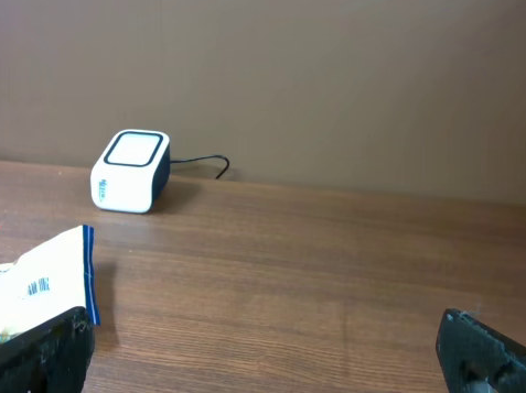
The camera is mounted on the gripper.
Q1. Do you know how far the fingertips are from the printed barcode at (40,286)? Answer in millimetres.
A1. 285

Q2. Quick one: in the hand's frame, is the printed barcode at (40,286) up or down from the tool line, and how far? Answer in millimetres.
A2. down 126

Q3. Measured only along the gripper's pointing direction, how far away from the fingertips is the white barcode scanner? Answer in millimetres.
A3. 387

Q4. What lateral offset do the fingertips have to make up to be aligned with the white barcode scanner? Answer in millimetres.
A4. left 189

